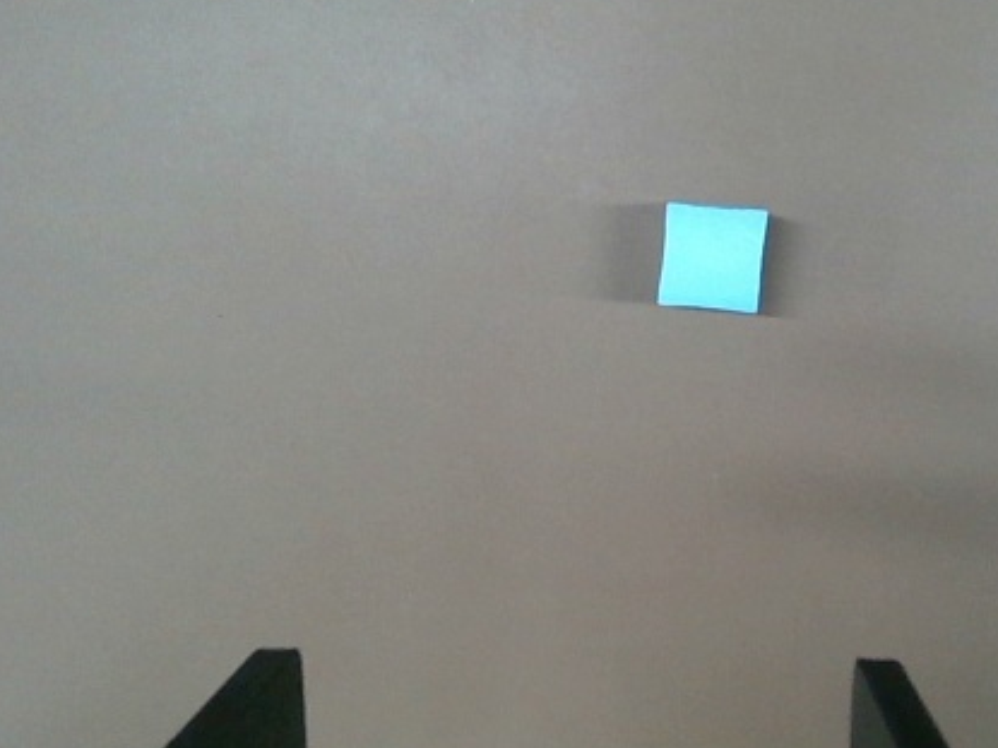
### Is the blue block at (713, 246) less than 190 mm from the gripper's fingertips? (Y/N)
N

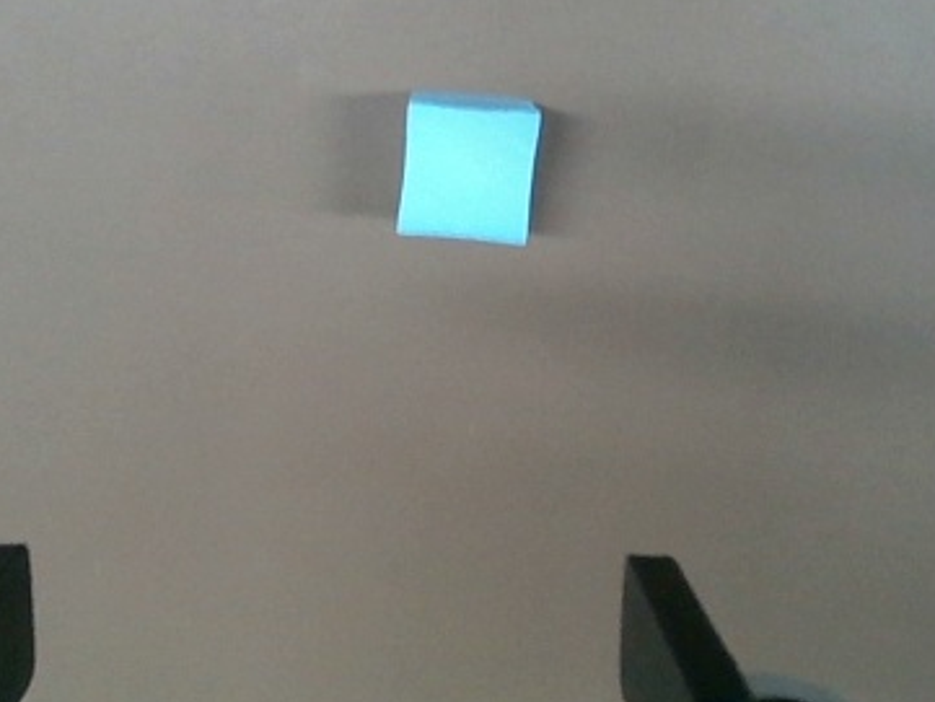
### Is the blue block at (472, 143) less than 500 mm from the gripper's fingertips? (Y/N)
Y

